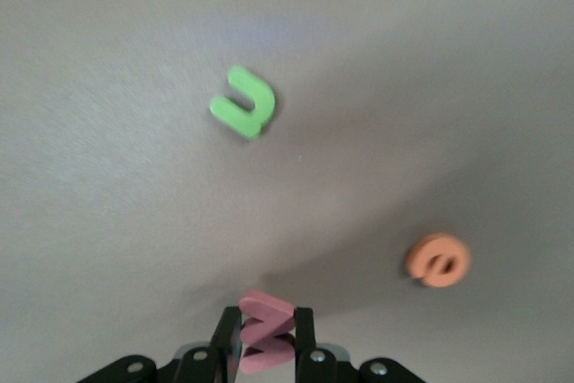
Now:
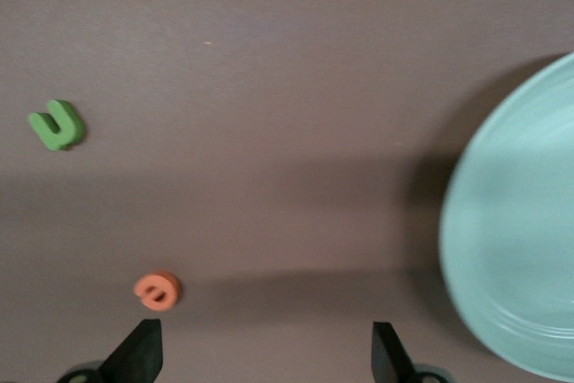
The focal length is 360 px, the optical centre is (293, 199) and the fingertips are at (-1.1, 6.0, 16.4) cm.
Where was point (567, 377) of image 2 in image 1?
out of view
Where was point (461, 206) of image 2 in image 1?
out of view
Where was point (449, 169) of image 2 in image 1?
out of view
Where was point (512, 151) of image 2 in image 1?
out of view
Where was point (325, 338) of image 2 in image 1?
out of view
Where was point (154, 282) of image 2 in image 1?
[436, 250]
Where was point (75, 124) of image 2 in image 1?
[269, 89]
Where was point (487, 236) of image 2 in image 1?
out of view
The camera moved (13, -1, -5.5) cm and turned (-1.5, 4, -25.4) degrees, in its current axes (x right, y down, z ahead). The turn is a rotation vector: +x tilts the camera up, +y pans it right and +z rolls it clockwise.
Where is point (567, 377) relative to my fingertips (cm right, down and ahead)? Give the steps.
Match in image 1: out of view, so can't triangulate
Depth ≈ 21.2 cm
Right of the camera ≈ 16.3 cm
Down from the camera ≈ 10.6 cm
From the fingertips = (right, down, depth) - fingertips = (16.3, 10.6, 21.2) - (-1.1, 6.0, 16.4) = (17.4, 4.6, 4.8) cm
If I closed now, would that point be between the fingertips? no
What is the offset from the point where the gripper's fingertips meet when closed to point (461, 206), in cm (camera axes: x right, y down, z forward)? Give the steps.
Match in image 1: out of view, so can't triangulate
Depth ≈ 19.9 cm
Right of the camera = (x - centre x) · depth / focal length = (461 - 293) · 19.9 / 360 = 9.3 cm
Down from the camera = (y - centre y) · depth / focal length = (206 - 199) · 19.9 / 360 = 0.4 cm
From the fingertips = (right, down, depth) - fingertips = (9.3, 0.4, 19.9) - (-1.1, 6.0, 16.4) = (10.4, -5.6, 3.5) cm
If I closed now, would that point be between the fingertips? no
